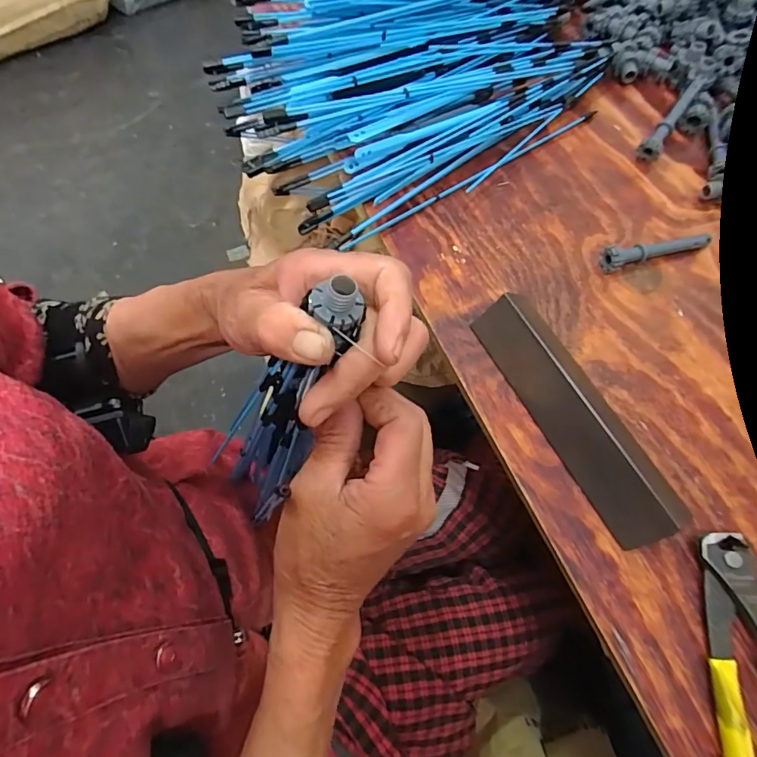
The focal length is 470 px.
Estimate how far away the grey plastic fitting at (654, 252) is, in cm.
38.7
